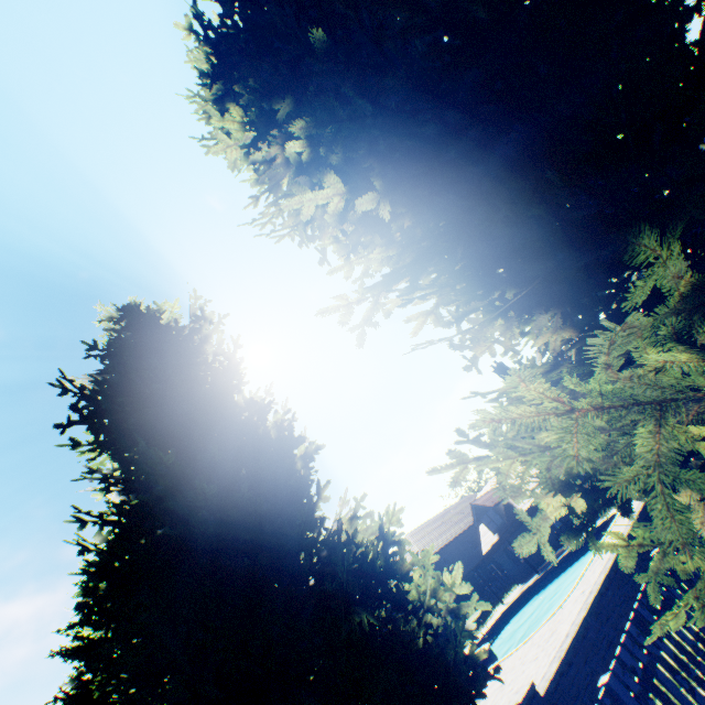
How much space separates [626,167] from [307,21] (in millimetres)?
3790

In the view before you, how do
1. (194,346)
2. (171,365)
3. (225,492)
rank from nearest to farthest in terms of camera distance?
1. (225,492)
2. (171,365)
3. (194,346)

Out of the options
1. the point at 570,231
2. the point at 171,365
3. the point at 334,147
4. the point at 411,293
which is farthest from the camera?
the point at 171,365

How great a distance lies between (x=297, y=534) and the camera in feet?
15.4

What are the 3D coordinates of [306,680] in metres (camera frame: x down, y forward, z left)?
(3.59, 3.86, 0.50)

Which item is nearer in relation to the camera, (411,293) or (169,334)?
(411,293)

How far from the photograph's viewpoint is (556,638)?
1054 cm

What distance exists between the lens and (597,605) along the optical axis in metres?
7.31

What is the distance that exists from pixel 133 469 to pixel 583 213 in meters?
7.63

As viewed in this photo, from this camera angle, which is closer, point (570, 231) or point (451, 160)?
point (451, 160)

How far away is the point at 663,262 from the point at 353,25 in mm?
3086

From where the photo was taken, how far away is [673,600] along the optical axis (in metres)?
3.97

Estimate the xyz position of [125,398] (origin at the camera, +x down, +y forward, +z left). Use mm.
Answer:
(807, 6223, 4016)

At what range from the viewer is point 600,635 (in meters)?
6.77

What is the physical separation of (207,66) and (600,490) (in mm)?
9128

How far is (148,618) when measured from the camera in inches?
125

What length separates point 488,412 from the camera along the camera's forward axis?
1.36 metres

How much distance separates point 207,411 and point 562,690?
7.34 m

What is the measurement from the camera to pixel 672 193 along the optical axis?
9.75 feet

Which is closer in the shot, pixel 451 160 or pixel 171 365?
pixel 451 160

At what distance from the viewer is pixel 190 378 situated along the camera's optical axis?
22.5 feet

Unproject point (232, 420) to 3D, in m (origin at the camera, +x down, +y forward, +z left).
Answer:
(1.22, 6.34, 2.15)

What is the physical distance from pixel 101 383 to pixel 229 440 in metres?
2.37
